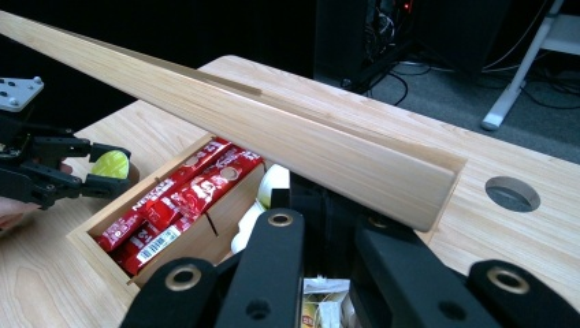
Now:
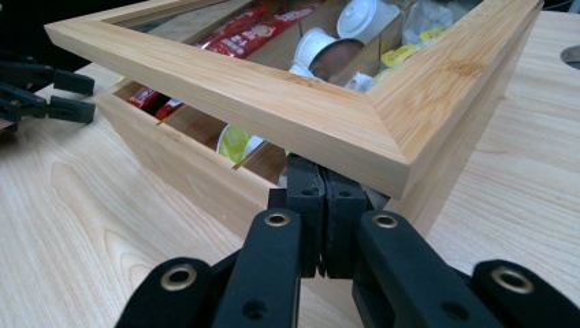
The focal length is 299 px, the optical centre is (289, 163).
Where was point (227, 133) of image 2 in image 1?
hidden
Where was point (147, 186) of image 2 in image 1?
[114, 305]
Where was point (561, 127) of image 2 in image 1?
hidden
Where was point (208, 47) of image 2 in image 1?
[179, 188]
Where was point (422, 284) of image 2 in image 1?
on the gripper
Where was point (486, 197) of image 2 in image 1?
out of view
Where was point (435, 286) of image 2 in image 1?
on the gripper
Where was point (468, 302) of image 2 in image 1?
on the gripper
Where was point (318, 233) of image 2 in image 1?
on the gripper
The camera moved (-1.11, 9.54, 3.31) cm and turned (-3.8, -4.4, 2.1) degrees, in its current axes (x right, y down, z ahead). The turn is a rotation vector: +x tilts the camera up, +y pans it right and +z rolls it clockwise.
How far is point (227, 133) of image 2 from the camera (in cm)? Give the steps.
Match in image 1: hidden, so can't triangulate
Estimated depth ≈ 18.6 cm
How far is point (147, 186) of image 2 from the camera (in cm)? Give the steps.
Match in image 1: (114, 305)
Lens distortion: small
Without the rotation = (114, 305) rotated by (3.8, 4.4, -2.1) degrees = (152, 282)
Disparity in y = 282 - 186 = 96 px
Pixels from centre = 282 - 163 = 119 px
Depth = (focal length · move down - pixels from centre · move ahead) / disparity = (299 · 9.54 - 119 · 3.31) / 96 = (2852.46 - 393.89) / 96 = 2458.57 / 96 = 25.6 cm
